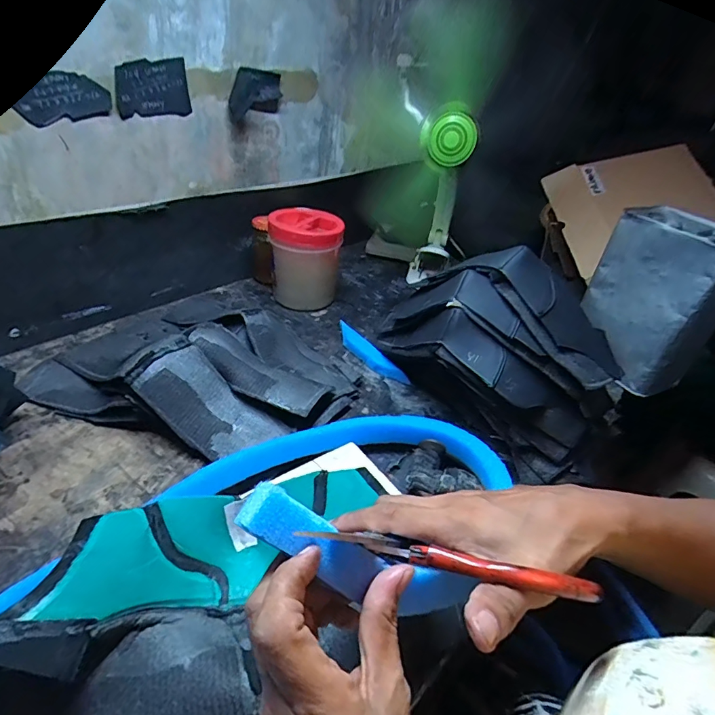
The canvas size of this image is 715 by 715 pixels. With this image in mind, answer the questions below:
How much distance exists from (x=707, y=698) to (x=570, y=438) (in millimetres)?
323

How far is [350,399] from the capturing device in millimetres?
561

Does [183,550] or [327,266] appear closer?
[183,550]

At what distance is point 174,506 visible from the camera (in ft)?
1.11

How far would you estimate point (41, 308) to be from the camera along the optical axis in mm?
640

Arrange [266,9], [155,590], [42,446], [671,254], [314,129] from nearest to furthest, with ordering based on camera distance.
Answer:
[155,590] < [42,446] < [671,254] < [266,9] < [314,129]

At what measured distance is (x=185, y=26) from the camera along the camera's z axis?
0.59 m

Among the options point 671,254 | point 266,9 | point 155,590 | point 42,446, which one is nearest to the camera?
point 155,590

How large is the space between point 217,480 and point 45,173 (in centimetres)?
46.4

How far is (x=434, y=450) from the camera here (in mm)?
481

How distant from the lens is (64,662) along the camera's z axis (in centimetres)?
26.3

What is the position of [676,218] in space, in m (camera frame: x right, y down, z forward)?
(0.447, -0.194, 0.614)

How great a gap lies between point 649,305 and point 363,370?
408 millimetres

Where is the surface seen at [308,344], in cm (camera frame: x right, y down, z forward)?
(-7.5, -1.9, 66.4)

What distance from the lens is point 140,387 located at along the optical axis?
18.33 inches

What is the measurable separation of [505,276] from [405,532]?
13.14 inches

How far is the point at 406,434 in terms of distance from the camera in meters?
0.50

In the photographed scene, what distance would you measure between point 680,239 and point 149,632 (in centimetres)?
70.1

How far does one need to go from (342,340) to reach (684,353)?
50.1 cm

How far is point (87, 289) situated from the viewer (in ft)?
2.16

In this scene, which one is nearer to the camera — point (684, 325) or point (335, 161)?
point (684, 325)

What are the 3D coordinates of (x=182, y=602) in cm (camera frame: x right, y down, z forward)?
(-12.7, 17.7, 31.8)
